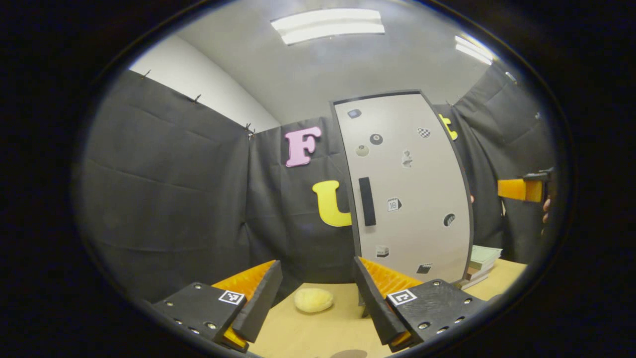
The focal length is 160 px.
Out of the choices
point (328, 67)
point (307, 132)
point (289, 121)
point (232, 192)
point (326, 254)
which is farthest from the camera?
point (289, 121)

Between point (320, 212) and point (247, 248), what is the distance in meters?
0.60

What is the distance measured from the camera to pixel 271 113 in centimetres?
254.8

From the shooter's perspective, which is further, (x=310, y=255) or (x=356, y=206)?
(x=310, y=255)

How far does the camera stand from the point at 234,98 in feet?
5.30

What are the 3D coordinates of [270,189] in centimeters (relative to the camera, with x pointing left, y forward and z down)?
(33.3, 107.9, 7.2)

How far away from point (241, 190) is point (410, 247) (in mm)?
1106

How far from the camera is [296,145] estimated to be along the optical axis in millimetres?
1154

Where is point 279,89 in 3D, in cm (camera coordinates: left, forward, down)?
(58.2, 201.5, -159.3)

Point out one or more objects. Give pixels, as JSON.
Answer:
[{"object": "desk", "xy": [328, 330]}]

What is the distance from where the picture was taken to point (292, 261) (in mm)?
907

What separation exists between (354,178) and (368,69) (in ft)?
7.19

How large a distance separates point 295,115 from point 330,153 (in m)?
2.03

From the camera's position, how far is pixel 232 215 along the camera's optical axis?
0.95 meters

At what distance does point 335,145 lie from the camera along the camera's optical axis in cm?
107.5

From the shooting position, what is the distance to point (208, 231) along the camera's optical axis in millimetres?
742

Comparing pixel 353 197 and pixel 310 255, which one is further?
pixel 310 255

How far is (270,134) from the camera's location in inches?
50.50
